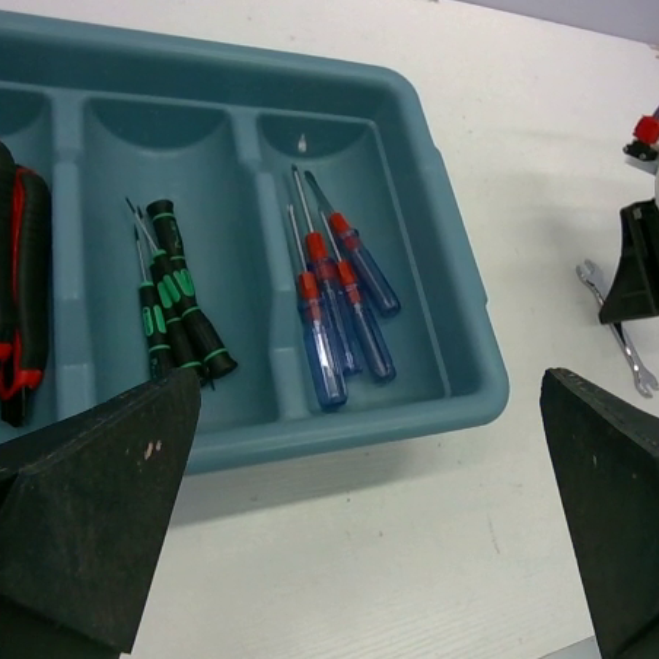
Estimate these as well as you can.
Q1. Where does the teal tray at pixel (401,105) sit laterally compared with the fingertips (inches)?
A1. 0.6 inches to the right

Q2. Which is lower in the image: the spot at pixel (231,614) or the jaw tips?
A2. the spot at pixel (231,614)

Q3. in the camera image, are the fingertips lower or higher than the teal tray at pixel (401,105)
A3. lower

